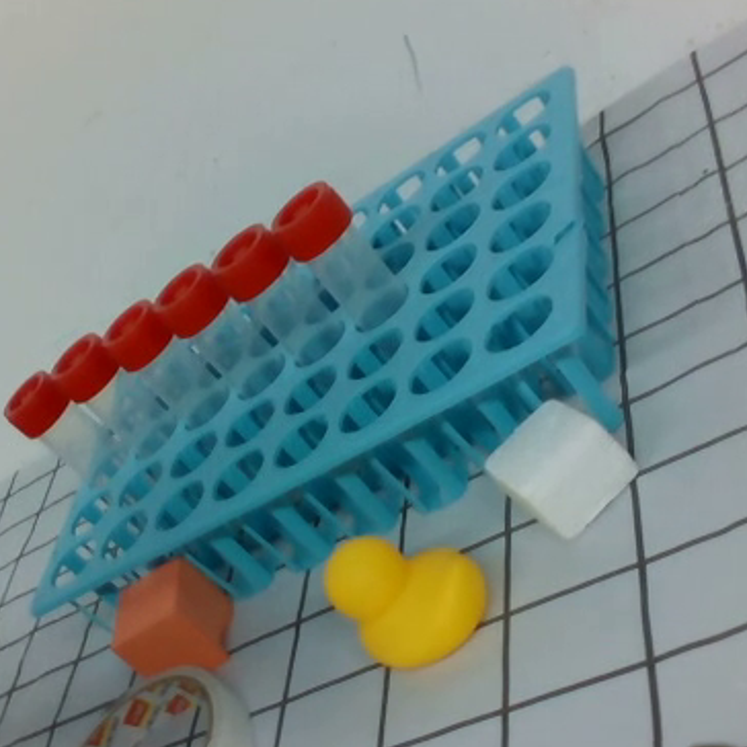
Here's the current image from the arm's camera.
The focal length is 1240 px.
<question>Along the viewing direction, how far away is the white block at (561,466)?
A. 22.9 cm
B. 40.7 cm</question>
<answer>B. 40.7 cm</answer>
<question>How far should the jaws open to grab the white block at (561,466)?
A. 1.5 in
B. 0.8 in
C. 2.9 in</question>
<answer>A. 1.5 in</answer>
